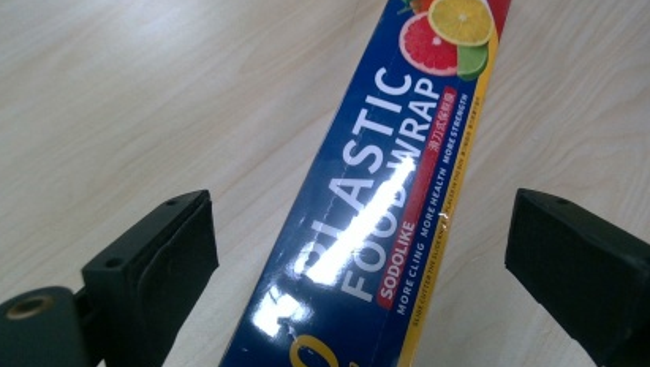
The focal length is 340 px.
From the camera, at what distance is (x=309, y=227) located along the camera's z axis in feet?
0.357

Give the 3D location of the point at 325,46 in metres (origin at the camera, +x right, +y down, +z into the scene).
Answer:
(0.000, -0.079, 0.197)

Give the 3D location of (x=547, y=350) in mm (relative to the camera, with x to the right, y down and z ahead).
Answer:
(98, 73, 148)

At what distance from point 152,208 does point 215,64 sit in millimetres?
86

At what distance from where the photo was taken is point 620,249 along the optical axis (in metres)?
0.064

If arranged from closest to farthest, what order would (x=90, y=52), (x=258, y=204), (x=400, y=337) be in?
1. (x=400, y=337)
2. (x=258, y=204)
3. (x=90, y=52)

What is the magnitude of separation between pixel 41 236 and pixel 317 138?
13.4 centimetres

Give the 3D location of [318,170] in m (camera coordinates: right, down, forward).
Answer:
(-0.002, -0.005, 0.116)

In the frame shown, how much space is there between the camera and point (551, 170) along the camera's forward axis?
17.9 cm

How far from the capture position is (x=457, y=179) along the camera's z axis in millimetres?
118

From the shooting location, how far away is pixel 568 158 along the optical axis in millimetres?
182

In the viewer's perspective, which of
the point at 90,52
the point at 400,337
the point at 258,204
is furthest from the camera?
the point at 90,52

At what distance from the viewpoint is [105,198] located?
0.162 meters

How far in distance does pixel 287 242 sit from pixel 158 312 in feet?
0.147

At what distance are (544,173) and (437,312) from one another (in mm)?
94

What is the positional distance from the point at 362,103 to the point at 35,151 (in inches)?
6.36

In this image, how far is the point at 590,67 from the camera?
0.671 feet

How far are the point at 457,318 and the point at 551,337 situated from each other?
4.2 centimetres

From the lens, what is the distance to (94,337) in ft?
0.198

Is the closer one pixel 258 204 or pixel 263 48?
pixel 258 204

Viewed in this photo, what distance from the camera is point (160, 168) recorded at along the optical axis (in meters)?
0.169

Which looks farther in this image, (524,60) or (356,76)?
(524,60)

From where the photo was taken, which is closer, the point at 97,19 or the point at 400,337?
the point at 400,337
